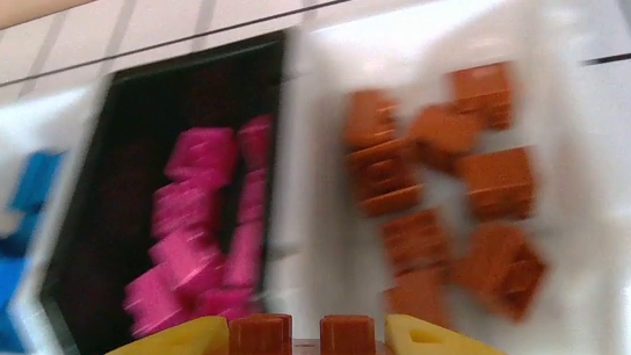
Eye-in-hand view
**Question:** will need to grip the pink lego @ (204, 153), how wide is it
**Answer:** 4.1 centimeters

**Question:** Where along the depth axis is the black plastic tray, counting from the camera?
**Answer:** 26.1 centimeters

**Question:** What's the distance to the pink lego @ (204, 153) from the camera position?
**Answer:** 29.1 centimeters

